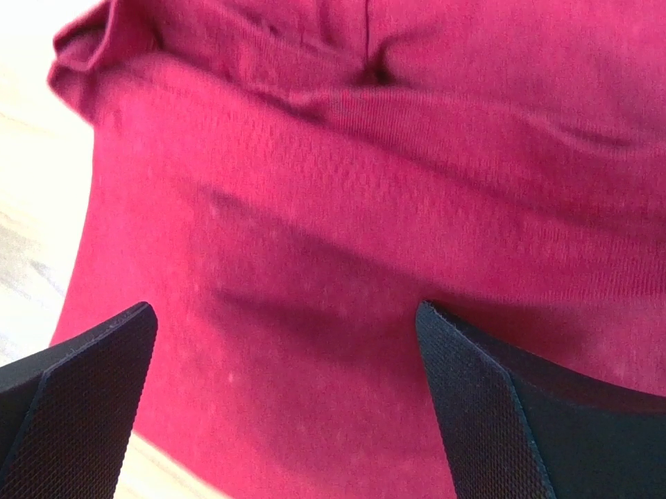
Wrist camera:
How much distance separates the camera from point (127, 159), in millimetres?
183 millimetres.

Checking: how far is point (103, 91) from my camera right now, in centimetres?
17.4 centimetres.

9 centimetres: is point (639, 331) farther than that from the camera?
Yes.

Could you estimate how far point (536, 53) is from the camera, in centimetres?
12.6 centimetres.

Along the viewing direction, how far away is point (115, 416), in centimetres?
11.4 centimetres.

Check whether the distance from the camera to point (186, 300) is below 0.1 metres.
No.

